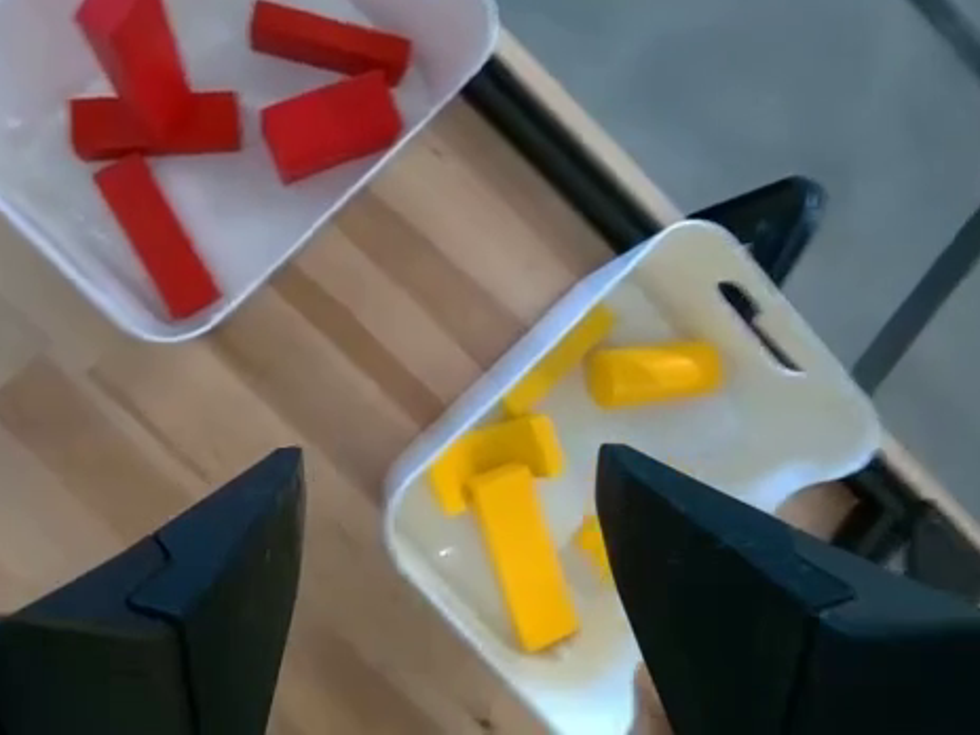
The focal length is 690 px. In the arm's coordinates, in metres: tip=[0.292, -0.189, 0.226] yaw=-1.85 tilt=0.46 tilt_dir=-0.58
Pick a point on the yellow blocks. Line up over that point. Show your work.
Yellow blocks: at (518, 556)
Where the gripper would land: (346, 432)
Error right in the picture ≈ 0.084 m
Error up in the picture ≈ -0.061 m
Picture right, in the arm's axes = (cos(yaw), sin(yaw)) = (cos(-1.85), sin(-1.85)) = (-0.276, -0.961)
Picture up, in the arm's axes = (-sin(yaw), cos(yaw)) = (0.961, -0.276)
Move = error right * picture right + error up * picture up = 0.084 * (-0.276, -0.961) + (-0.061) * (0.961, -0.276) = (-0.082, -0.064) m
Goal = tip + move = (0.292, -0.189) + (-0.082, -0.064) = (0.210, -0.253) m
Length of the move = sqrt((-0.082)^2 + (-0.064)^2) = 0.104 m
Lined up before the move (within 0.02 m)? 0.104 >= 0.02, so no
